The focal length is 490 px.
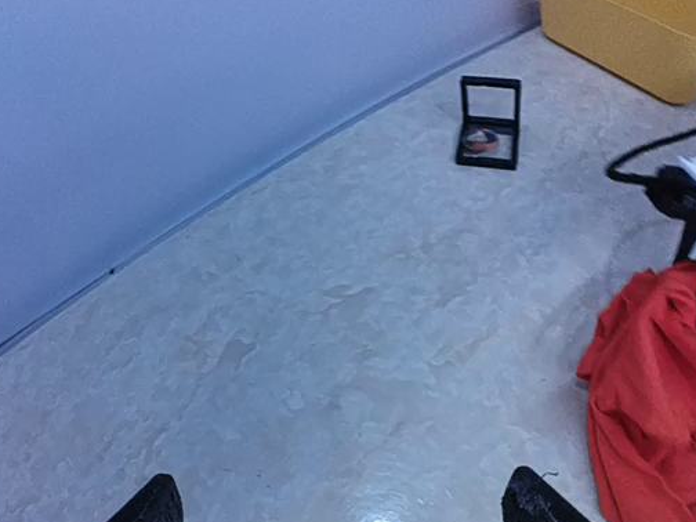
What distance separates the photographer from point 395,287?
1.481ft

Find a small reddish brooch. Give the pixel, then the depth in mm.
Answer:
(482, 140), 535 mm

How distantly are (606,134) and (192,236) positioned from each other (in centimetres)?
51.1

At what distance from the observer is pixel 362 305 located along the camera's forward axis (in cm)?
44.7

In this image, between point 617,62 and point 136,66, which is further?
point 617,62

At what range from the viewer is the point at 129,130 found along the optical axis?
0.476m

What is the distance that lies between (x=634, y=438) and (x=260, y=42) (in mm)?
527

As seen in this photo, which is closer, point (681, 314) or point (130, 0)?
point (681, 314)

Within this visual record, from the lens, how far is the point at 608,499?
29.5 cm

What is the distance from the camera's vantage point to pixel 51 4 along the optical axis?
0.348m

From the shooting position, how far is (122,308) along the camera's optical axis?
0.498 m

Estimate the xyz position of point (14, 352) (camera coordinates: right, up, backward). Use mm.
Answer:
(-401, -112, -487)

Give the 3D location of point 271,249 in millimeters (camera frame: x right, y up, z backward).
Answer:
(-81, 12, -510)

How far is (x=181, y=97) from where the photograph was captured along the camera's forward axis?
19.29 inches

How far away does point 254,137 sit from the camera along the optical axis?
0.579m

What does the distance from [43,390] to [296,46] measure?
486mm

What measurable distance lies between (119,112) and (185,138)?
0.088 m

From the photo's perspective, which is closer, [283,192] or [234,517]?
[234,517]
